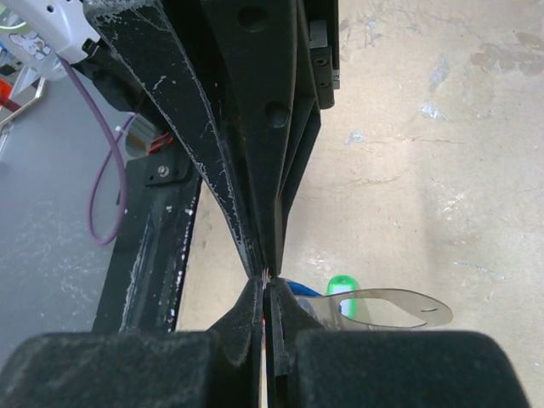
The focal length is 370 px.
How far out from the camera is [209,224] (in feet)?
1.303

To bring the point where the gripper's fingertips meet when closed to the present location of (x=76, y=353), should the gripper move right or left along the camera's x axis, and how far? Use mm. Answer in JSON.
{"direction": "left", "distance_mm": 16}

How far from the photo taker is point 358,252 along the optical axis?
12.10 inches

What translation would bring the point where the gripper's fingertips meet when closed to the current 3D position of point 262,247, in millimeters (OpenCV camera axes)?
(-3, -10, 4)

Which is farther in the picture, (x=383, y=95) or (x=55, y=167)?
(x=55, y=167)

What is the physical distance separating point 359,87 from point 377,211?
0.458 feet

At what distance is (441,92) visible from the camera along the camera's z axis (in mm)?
330

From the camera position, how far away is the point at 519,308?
239 millimetres

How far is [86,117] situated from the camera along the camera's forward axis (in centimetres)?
60.6

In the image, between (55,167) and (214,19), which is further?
(55,167)

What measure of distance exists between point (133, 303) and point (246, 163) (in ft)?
1.086

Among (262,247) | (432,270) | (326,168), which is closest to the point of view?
(262,247)

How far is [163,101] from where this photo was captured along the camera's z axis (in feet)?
0.374

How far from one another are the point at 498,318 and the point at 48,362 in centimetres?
27.9

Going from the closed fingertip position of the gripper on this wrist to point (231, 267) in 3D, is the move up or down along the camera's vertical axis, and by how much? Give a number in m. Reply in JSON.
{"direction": "down", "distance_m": 0.034}

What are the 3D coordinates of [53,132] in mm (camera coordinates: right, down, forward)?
(-380, -125, 640)

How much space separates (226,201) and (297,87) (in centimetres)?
5.2

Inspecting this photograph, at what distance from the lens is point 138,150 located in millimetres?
500

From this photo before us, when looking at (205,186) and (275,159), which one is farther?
(205,186)

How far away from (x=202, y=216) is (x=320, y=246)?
145 millimetres

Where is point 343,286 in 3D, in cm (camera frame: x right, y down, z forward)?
(5.9, 6.8, 30.1)

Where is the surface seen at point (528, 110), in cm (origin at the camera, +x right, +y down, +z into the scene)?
(20.2, -7.3, 28.8)

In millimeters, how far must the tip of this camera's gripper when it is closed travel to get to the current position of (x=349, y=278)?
170

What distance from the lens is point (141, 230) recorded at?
437 mm

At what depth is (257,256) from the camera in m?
0.153

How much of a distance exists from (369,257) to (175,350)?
0.284 m

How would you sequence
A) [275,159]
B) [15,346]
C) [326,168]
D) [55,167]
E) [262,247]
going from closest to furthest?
[275,159] < [262,247] < [326,168] < [15,346] < [55,167]
